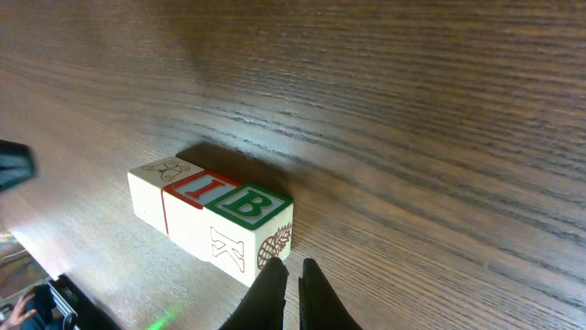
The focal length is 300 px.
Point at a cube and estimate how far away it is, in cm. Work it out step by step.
Location: (153, 175)
Edges: (139, 217), (173, 156)
Size in pixels = √((173 − 139)² + (217 − 156)²) = 70 px
True size ≈ 3.9 cm
Distance from the camera = focal length × true size ÷ size in pixels = 300 × 3.9 ÷ 70 = 16.7 cm
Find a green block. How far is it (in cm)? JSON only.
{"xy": [251, 204], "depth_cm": 13.1}
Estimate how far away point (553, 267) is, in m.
0.088
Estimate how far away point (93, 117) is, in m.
0.234
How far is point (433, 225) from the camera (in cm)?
10.5
